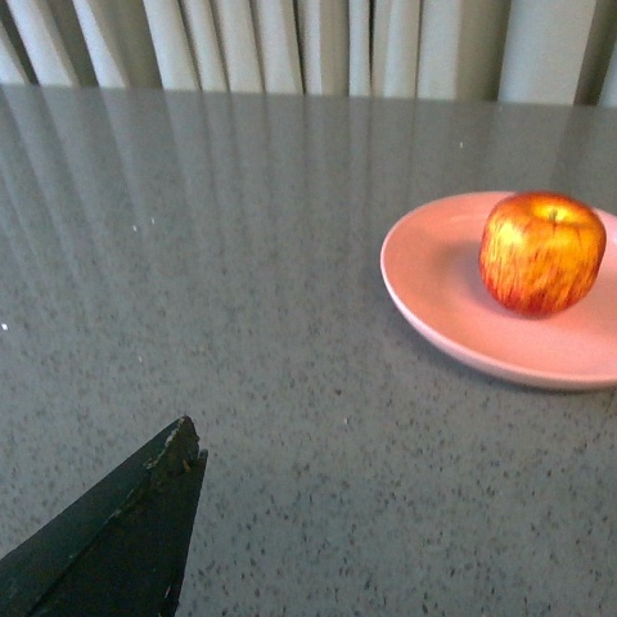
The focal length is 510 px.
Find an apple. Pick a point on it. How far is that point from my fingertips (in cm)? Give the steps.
Where the fingertips would meet: at (402, 423), depth ≈ 10.2 cm
Apple: at (544, 238), depth ≈ 27.6 cm
Forward = object depth − fingertip depth = 27.6 − 10.2 = 17.4 cm
Right of the fingertips ≈ 9.2 cm
Down from the fingertips ≈ -6.3 cm
Total distance = √(forward² + right² + down²) = √(17.4² + 9.2² + (-6.3)²) = 20.7 cm
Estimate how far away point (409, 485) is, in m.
0.231
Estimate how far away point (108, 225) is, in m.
0.413
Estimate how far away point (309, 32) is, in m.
0.631
